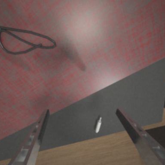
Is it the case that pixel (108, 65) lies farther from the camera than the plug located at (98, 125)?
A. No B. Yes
A
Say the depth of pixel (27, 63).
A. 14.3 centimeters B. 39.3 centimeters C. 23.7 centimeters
A
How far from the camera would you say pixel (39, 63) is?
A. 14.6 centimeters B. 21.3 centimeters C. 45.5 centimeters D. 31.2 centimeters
A
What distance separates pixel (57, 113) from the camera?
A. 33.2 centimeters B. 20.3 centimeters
B
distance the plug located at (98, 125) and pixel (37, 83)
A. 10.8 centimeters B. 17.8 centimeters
B
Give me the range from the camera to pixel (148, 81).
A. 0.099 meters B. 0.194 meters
B
